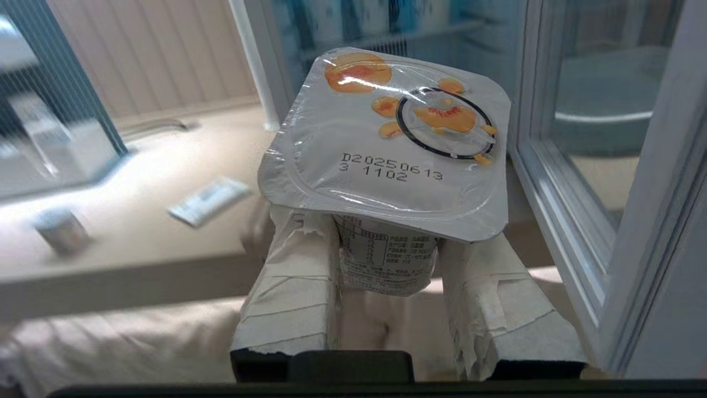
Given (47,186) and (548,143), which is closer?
(548,143)

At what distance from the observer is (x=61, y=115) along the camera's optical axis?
2.782 feet

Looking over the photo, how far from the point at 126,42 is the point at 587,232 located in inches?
46.88

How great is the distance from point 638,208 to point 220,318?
2.588 ft

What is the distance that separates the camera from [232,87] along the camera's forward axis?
3.535 ft

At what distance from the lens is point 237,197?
0.632 meters

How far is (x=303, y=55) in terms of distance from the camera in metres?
0.568

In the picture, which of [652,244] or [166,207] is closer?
[652,244]

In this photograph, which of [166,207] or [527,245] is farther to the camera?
[166,207]

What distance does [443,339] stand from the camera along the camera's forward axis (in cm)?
75.6

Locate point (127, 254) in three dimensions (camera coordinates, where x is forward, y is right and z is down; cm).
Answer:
(55.0, -34.9, 8.2)

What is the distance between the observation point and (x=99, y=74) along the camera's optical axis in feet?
3.455

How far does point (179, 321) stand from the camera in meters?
0.835

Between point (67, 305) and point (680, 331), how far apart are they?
762mm

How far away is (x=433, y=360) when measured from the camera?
78.5cm

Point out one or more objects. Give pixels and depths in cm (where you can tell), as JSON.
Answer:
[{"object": "open mini fridge", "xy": [380, 28], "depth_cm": 61.2}, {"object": "small yogurt cup", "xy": [385, 137]}]

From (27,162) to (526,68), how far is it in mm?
975

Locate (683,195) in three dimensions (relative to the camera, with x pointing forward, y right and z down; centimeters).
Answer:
(17.6, 16.2, -0.2)
